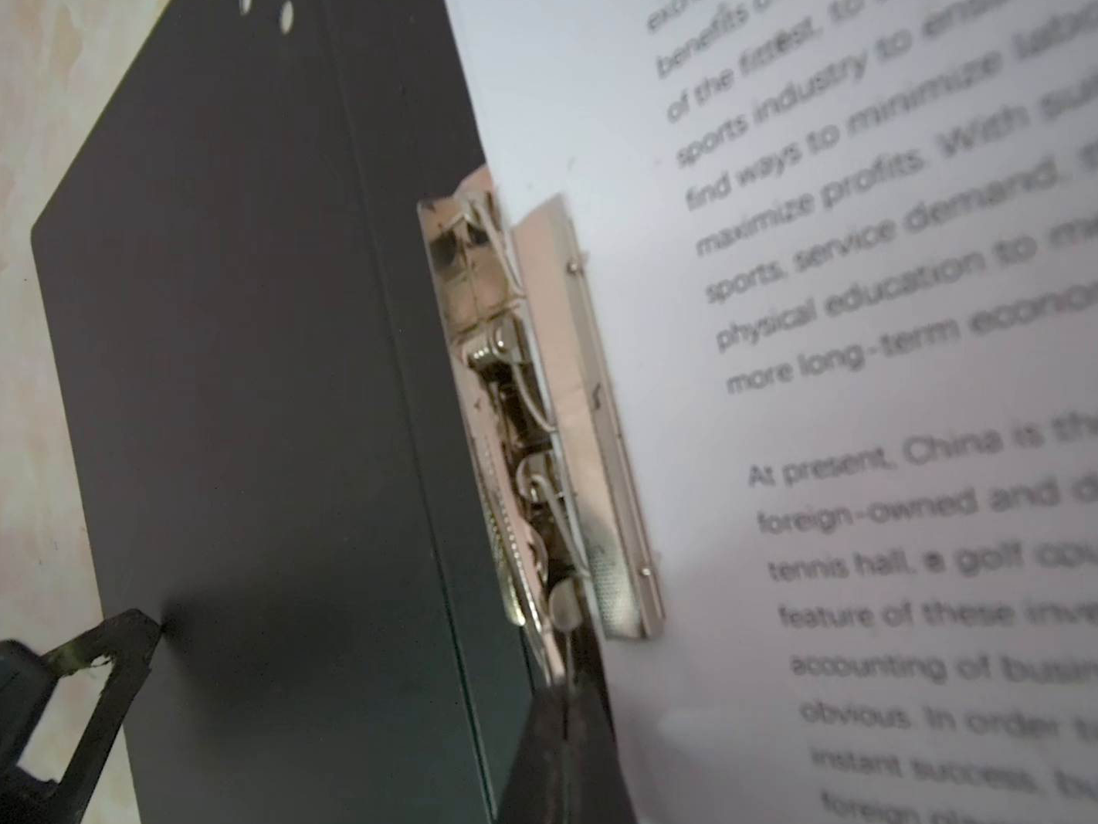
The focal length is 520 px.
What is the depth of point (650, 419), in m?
0.08
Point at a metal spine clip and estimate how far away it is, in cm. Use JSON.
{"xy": [574, 561], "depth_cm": 9.1}
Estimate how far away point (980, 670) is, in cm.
6.2
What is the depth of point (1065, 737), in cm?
6.1
